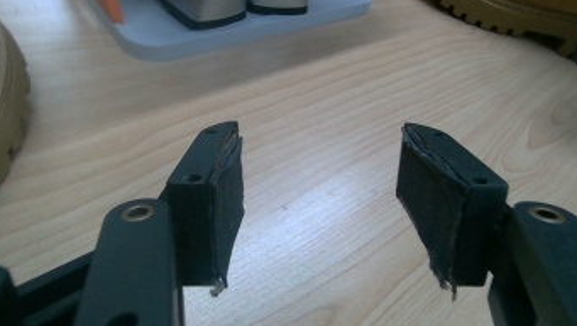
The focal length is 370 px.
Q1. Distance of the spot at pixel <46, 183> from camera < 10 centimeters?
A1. No.

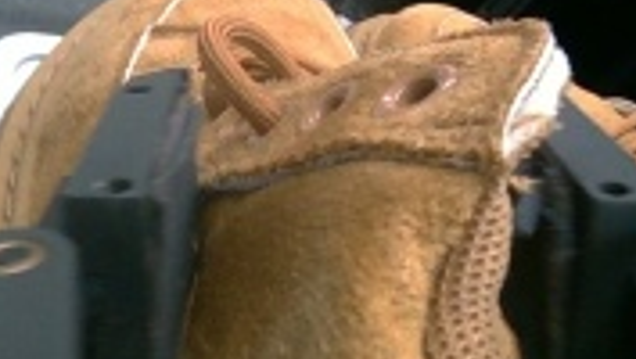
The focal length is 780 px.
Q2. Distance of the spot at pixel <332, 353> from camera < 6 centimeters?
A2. No.

